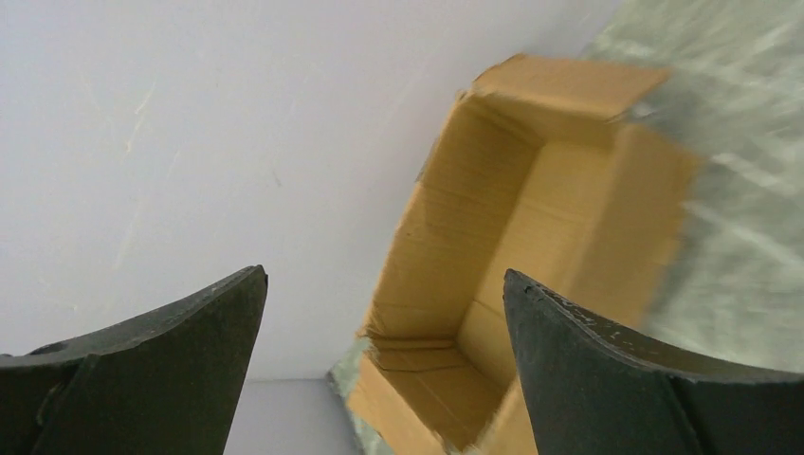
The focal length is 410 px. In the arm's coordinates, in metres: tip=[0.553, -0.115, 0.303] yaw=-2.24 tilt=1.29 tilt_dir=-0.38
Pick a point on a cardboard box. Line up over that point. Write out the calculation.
Cardboard box: pixel (551, 190)
Where the gripper would land: (629, 319)
Error right in the picture ~ -0.051 m
Error up in the picture ~ 0.126 m
Picture right, in the arm's axes = (cos(yaw), sin(yaw)) = (cos(-2.24), sin(-2.24)) = (-0.620, -0.784)
Picture up, in the arm's axes = (-sin(yaw), cos(yaw)) = (0.784, -0.620)
Move = error right * picture right + error up * picture up = -0.051 * (-0.620, -0.784) + 0.126 * (0.784, -0.620) = (0.130, -0.038) m
Target = tip + move = (0.553, -0.115) + (0.130, -0.038) = (0.683, -0.153) m
Distance to move = sqrt(0.130**2 + (-0.038)**2) = 0.135 m
Lined up already (within 0.02 m)? 0.135 >= 0.02, so no
